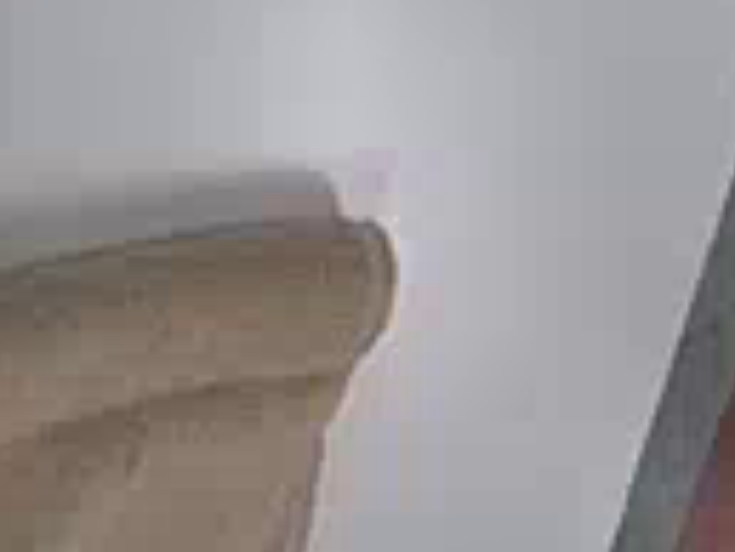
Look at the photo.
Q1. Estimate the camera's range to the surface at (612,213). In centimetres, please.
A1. It's roughly 53.0 cm from the lens.

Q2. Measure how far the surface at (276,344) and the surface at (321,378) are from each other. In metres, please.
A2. 0.036 m

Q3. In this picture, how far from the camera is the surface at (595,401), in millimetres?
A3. Close to 614 mm.

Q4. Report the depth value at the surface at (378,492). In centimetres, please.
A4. Its depth is about 54.0 cm.

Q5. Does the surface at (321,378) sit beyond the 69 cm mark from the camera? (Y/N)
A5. N

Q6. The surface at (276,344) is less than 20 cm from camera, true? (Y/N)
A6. N

